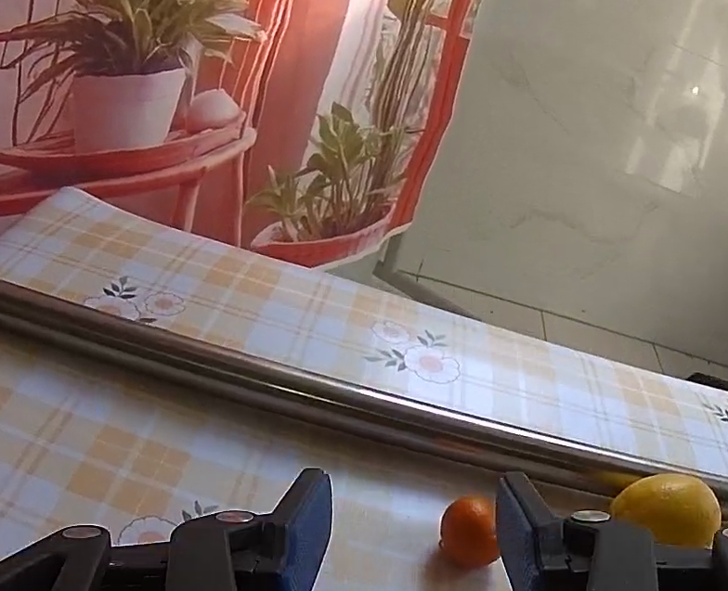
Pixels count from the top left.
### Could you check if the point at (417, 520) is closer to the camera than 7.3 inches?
No

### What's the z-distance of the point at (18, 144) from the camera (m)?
It's roughly 0.585 metres from the lens.

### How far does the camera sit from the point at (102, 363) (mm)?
Somewhere near 377 millimetres.

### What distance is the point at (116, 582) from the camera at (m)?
Roughly 0.084 metres from the viewpoint.

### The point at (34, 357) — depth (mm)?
I'd say 369 millimetres.

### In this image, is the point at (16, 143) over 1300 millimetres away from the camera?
No

